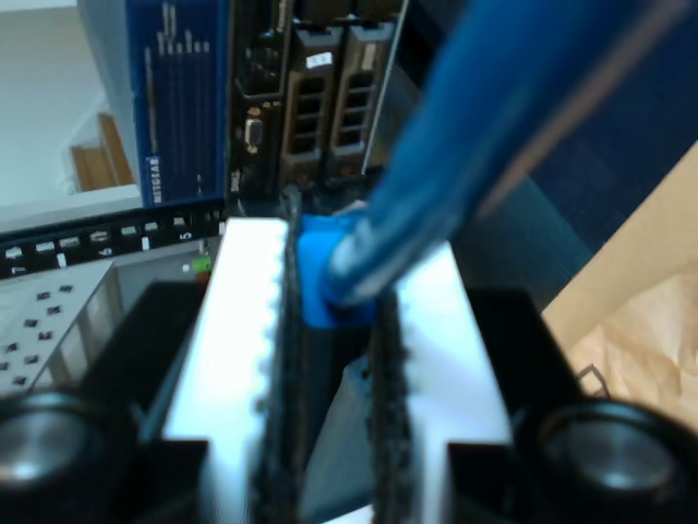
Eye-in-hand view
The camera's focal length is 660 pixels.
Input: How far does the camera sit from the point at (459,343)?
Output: about 8 centimeters
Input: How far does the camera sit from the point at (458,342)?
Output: about 8 centimeters
